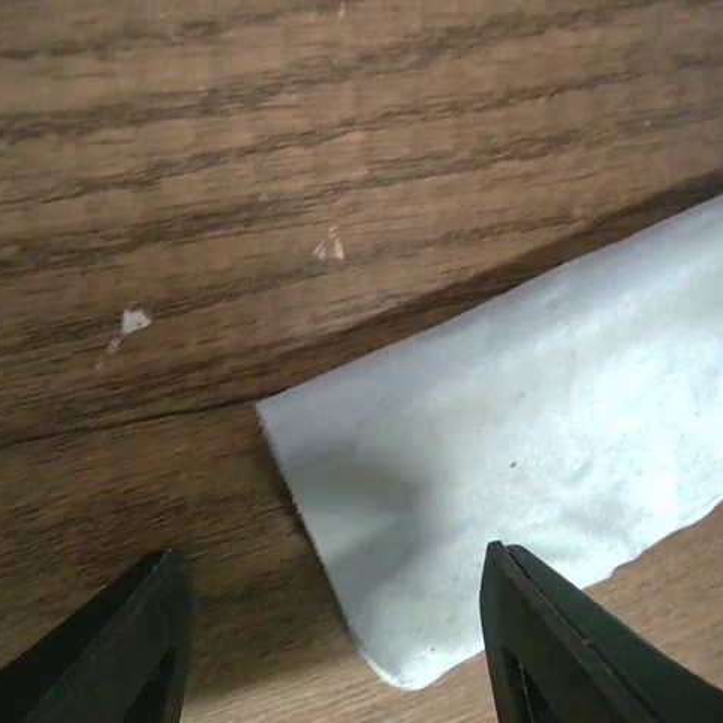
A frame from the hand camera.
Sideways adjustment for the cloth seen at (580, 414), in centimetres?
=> right 4.7
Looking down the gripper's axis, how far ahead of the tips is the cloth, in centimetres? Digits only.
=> 2.7
